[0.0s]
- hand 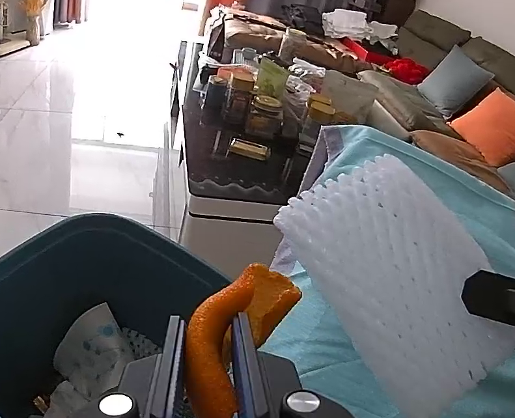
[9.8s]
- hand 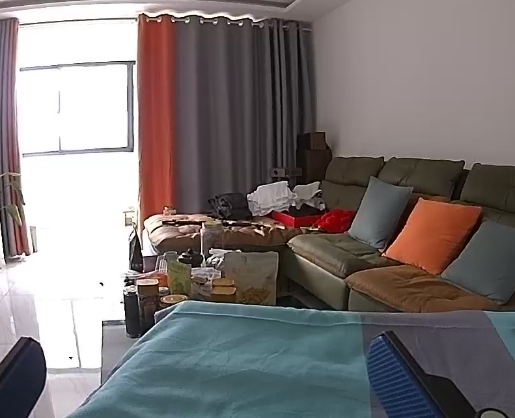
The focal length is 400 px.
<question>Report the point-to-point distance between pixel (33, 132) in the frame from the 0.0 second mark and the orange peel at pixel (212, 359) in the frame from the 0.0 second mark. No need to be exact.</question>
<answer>181 cm</answer>
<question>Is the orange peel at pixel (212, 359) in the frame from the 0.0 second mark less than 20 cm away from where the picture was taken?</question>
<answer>yes</answer>
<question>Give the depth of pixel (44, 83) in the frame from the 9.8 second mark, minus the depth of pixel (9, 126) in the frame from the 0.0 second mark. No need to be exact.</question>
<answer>171 cm</answer>
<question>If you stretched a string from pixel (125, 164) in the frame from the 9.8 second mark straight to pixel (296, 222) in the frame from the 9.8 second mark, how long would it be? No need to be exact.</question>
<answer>183 cm</answer>
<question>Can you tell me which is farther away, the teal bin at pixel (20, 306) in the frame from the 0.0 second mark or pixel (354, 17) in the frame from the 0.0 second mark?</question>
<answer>pixel (354, 17) in the frame from the 0.0 second mark</answer>
